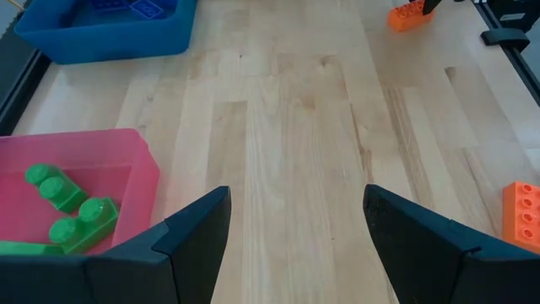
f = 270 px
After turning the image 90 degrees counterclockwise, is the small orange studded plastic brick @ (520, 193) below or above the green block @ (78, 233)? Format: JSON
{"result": "above"}
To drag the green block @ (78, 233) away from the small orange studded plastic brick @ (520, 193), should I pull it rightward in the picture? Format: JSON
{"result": "no"}
